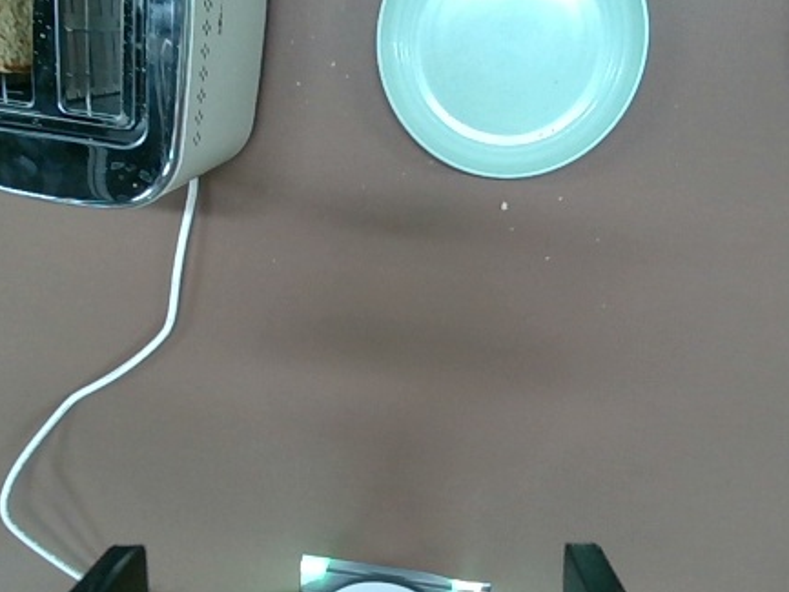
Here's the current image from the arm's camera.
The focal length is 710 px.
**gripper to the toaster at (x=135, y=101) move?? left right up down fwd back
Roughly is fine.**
Left 0.14 m, up 0.15 m, forward 0.24 m.

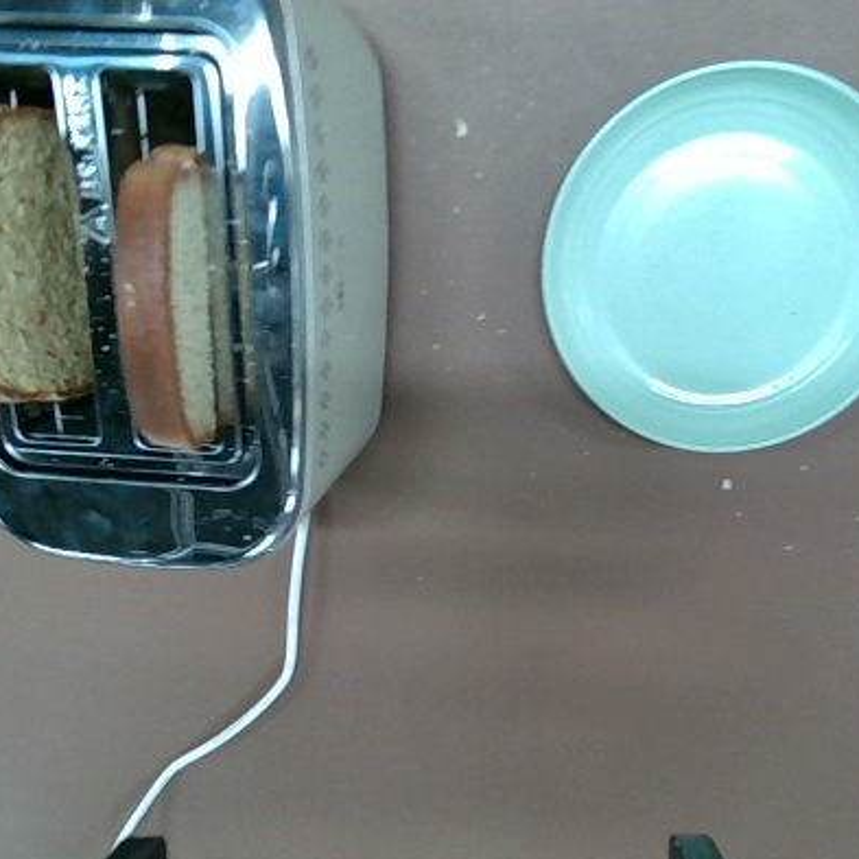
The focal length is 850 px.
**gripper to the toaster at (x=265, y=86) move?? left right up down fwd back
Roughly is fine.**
Left 0.06 m, up 0.21 m, forward 0.15 m.

